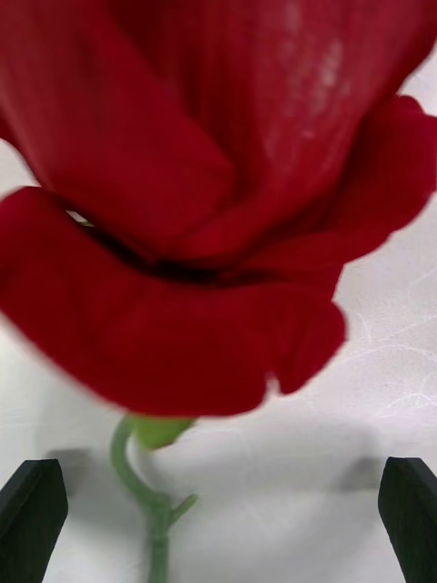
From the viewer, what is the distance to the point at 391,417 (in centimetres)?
10.3

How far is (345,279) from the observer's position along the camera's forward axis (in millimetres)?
96

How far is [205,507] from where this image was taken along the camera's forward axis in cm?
10.7

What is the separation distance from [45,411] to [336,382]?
0.272ft

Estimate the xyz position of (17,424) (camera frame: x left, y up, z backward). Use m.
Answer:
(0.056, -0.038, -0.102)

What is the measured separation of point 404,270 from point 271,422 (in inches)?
2.20

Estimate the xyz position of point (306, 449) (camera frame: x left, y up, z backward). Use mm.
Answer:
(-27, -46, -104)

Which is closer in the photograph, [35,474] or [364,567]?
[35,474]

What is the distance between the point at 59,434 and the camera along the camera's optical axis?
4.04 inches

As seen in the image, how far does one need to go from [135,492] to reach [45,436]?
31 millimetres

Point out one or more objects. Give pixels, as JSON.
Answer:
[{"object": "red flower", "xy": [209, 199]}]

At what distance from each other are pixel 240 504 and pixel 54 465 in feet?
0.182

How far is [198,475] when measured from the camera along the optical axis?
4.15 inches

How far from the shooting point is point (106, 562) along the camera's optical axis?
0.110 meters

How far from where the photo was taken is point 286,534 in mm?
109

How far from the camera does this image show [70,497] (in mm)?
106

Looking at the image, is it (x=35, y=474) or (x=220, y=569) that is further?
(x=220, y=569)
